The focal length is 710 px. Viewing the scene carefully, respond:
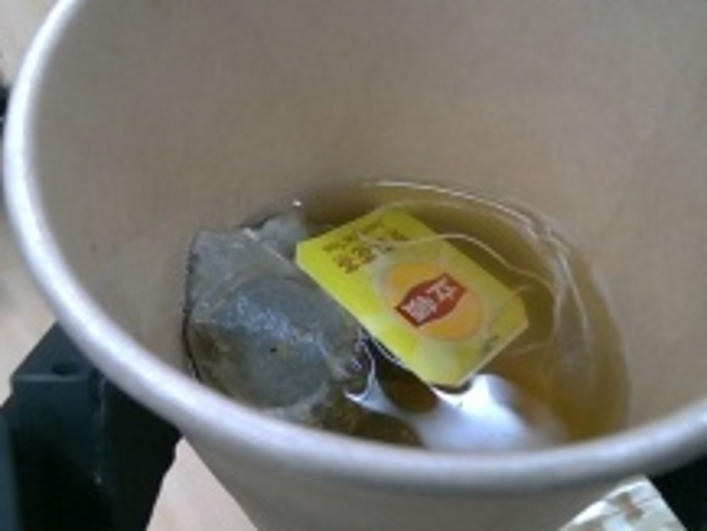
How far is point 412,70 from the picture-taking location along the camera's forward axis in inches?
4.57

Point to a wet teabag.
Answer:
(272, 327)

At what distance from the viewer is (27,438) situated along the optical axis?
7.2 cm

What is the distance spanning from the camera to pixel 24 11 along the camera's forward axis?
49.2cm

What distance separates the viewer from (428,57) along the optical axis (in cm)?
11.3
